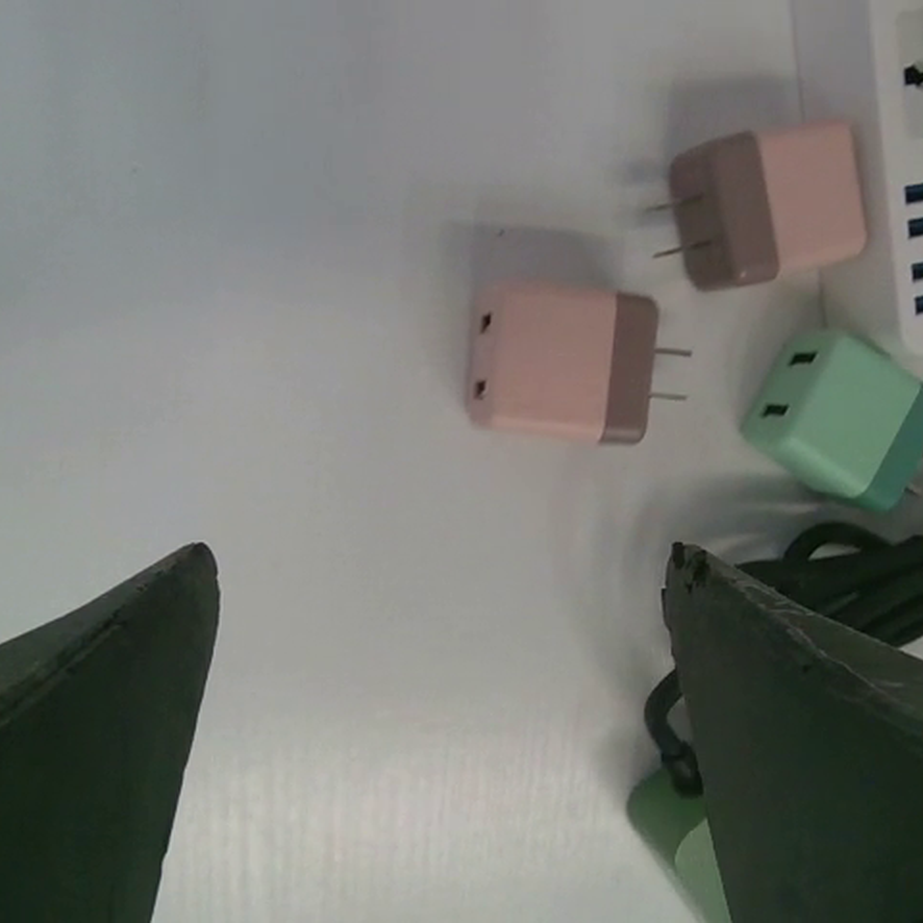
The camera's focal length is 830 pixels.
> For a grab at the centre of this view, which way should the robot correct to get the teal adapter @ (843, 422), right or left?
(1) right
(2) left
1
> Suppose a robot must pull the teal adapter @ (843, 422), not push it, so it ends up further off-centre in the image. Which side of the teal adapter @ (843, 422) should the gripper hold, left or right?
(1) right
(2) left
1
